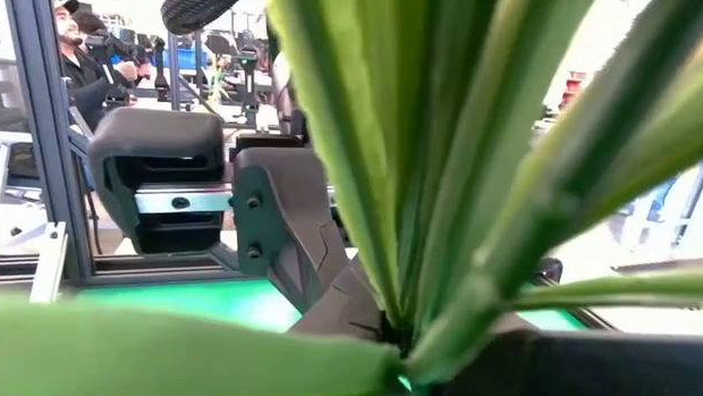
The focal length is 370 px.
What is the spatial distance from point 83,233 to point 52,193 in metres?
0.067

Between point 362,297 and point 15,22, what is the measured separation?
571mm

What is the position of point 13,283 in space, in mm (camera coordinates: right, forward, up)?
(-490, 523, -123)

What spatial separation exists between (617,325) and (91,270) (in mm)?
798

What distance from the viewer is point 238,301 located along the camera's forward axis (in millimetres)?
544

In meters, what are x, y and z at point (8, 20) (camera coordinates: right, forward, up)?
(-0.398, 0.417, 0.205)

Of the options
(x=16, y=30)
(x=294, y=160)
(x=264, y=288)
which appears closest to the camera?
(x=294, y=160)

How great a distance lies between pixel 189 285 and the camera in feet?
1.871

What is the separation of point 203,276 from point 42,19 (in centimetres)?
39.1

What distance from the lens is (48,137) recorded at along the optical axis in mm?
465

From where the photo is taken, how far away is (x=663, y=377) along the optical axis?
3.5 cm

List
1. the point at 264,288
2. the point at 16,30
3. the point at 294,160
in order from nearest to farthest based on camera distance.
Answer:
the point at 294,160, the point at 16,30, the point at 264,288

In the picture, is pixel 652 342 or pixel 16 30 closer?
pixel 652 342

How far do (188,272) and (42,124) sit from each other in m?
0.277

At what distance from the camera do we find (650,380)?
0.116 feet

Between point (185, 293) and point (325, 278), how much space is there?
1.627 ft

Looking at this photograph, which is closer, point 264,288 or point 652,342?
point 652,342

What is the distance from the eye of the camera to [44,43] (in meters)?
0.436

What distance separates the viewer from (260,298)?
1.816 ft

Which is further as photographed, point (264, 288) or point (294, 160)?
point (264, 288)

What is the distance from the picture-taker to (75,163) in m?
0.489

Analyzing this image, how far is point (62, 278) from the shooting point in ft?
1.711

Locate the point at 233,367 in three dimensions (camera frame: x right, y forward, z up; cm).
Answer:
(-1.1, 3.4, -1.6)
